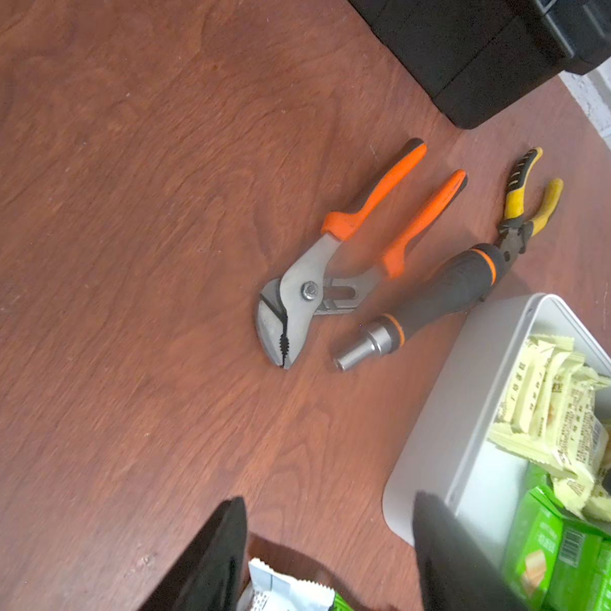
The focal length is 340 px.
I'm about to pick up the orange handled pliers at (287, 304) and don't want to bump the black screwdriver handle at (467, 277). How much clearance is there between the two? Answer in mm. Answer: 15
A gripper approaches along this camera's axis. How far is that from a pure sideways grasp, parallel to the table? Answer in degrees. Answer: 67
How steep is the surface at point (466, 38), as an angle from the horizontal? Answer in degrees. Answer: 86
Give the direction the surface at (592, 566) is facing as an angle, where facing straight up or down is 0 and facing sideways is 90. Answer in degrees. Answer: 83
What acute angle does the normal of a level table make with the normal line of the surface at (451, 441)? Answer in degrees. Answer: 89
